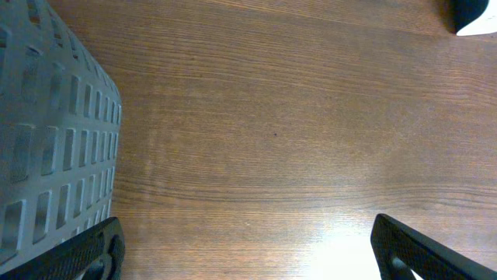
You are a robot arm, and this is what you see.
what's the forward distance to the grey slotted basket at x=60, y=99 from the fingertips along the tool axis
Use m.
Around 0.072 m forward.
Work out how much the end effector should move sideways and vertically to point at the grey slotted basket. Use m.
0.111 m to the left and 0.029 m up in the gripper frame.
